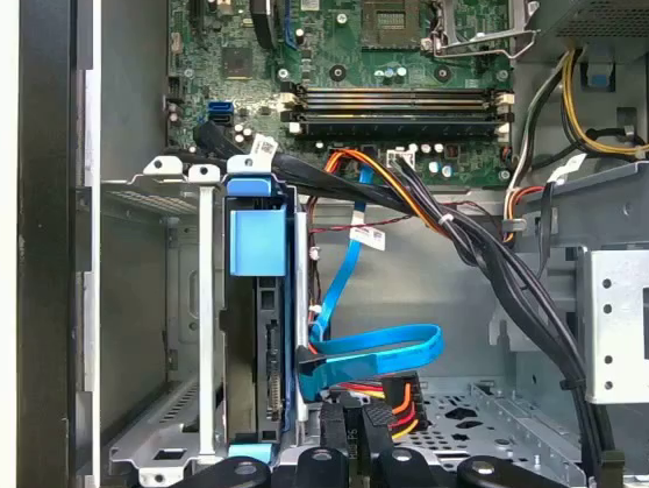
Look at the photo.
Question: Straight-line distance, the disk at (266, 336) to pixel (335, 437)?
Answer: 0.064 m

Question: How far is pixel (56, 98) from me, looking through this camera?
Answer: 0.166 m

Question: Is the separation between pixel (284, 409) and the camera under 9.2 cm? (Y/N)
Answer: N

